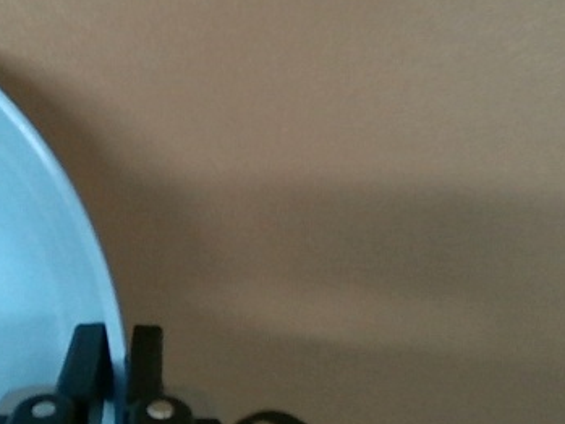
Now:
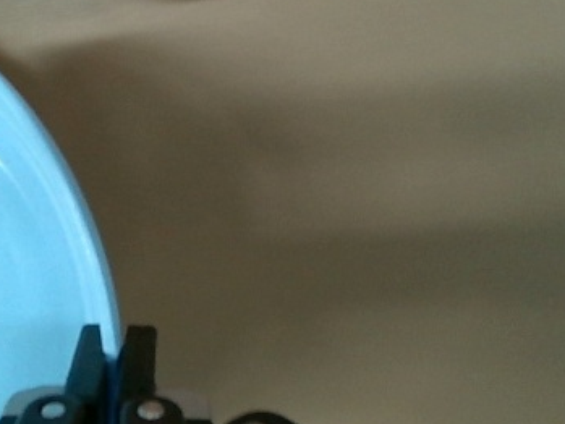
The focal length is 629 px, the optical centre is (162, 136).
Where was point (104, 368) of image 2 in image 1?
on the gripper
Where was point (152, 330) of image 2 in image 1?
on the gripper
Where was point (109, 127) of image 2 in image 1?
out of view
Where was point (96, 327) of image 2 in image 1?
on the gripper
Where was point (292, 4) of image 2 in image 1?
out of view
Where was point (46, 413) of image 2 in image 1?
on the gripper
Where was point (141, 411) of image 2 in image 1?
on the gripper
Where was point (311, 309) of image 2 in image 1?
out of view
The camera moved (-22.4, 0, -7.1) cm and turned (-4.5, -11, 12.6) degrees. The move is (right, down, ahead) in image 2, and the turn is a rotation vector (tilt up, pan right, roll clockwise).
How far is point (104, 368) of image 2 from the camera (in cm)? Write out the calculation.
Same point in image 1: it moves with the camera, so can't triangulate
Depth ≈ 13.9 cm
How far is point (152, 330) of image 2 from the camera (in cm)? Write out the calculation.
Same point in image 1: it moves with the camera, so can't triangulate
Depth ≈ 15.3 cm
